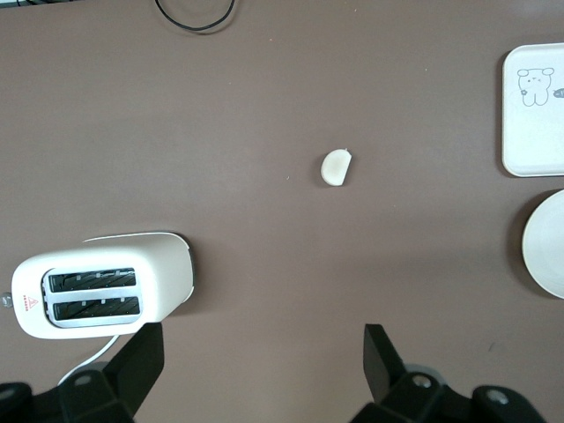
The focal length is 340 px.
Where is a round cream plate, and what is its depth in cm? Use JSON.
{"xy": [546, 242], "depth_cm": 58.9}
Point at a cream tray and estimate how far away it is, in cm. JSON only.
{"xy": [534, 115], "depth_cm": 58.1}
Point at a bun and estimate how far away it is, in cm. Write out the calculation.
Location: (337, 167)
Endpoints: (329, 184), (340, 149)
Span in the image = sqrt((340 - 329)**2 + (184 - 149)**2) = 37 px
True span ~ 6.4 cm
Distance from the camera = focal length * true span / span in the image = 340 * 6.4 / 37 = 58.8 cm
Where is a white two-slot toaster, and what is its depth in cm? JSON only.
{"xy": [101, 282], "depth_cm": 52.1}
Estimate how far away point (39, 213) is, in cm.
64.1
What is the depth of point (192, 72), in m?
0.610
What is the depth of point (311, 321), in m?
0.629
